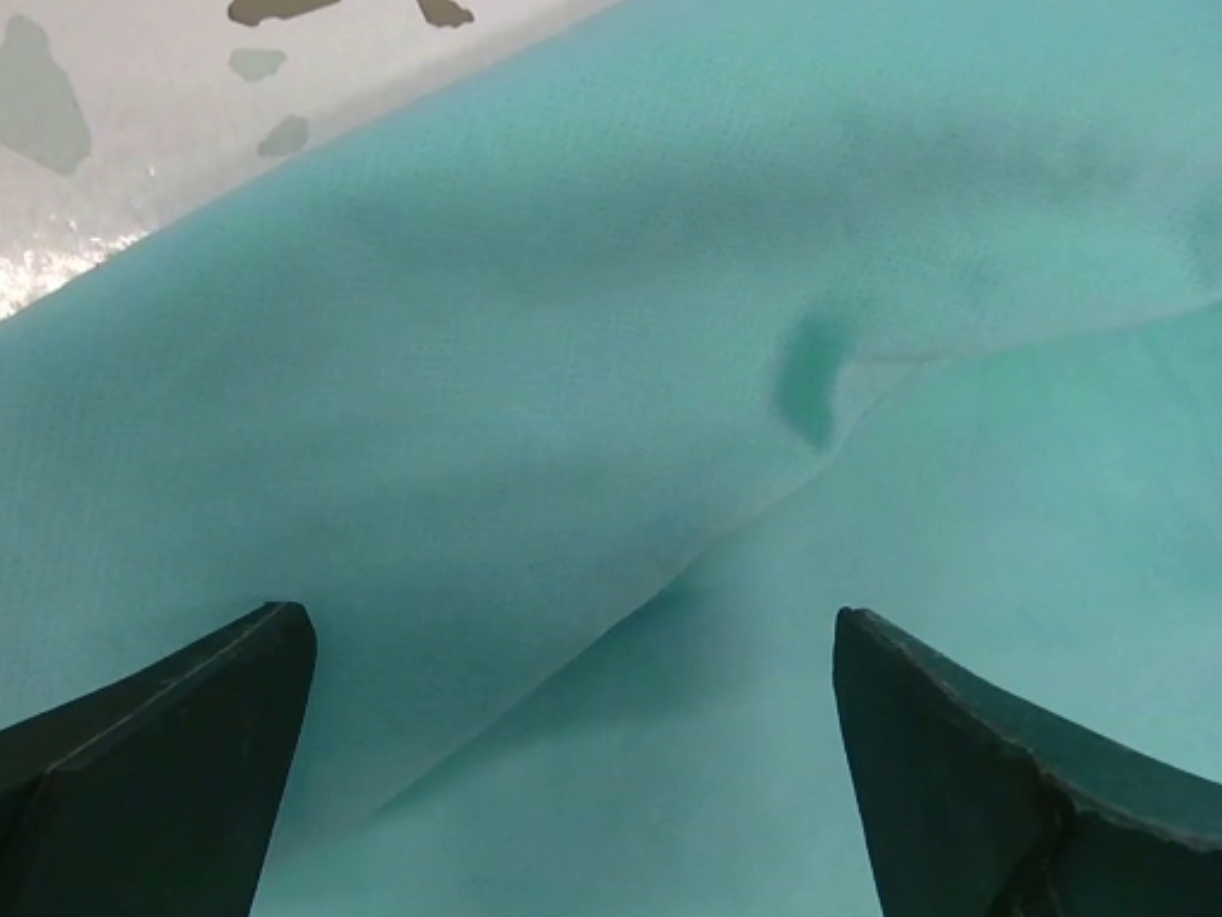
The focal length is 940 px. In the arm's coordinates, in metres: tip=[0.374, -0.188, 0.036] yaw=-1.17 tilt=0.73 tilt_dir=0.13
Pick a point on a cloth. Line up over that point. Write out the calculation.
Cloth: pixel (833, 282)
Where the gripper would land: (554, 602)
Gap right in the image: about 0.049 m
Gap up in the image: about 0.055 m
Image right, in the arm's axes = (cos(yaw), sin(yaw)) = (cos(-1.17), sin(-1.17)) = (0.390, -0.921)
Image up, in the arm's axes = (-sin(yaw), cos(yaw)) = (0.921, 0.390)
Move = gap right * image right + gap up * image up = 0.049 * (0.390, -0.921) + 0.055 * (0.921, 0.390) = (0.070, -0.024) m
Goal = tip + move = (0.374, -0.188) + (0.070, -0.024) = (0.444, -0.212) m
Length of the move = sqrt(0.070^2 + (-0.024)^2) = 0.074 m
Lined up already (within 0.02 m)? 0.074 >= 0.02, so no
